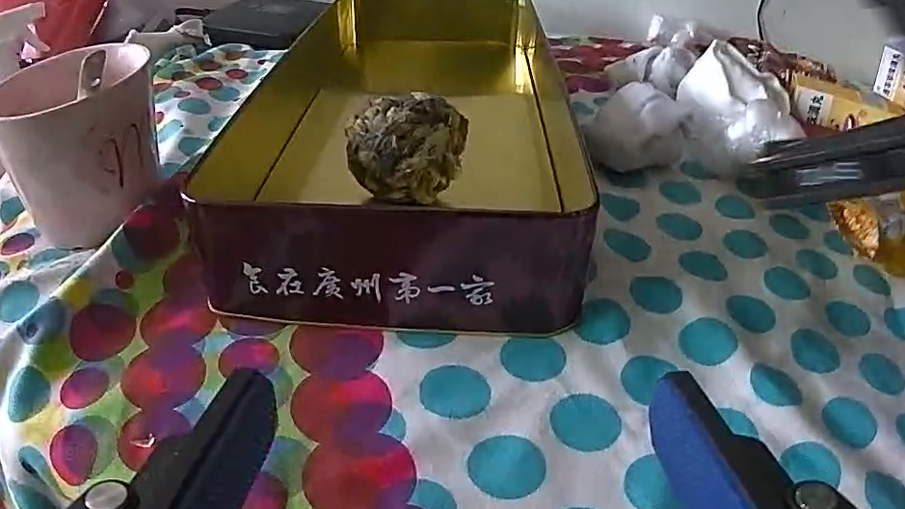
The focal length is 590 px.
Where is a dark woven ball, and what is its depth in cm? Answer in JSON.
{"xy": [406, 149], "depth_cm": 25.7}
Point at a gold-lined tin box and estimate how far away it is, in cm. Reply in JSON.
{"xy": [394, 284], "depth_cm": 21.1}
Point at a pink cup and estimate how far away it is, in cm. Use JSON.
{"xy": [76, 145], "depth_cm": 22.7}
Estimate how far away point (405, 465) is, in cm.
17.3
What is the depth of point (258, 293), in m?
0.216
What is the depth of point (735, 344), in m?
0.217
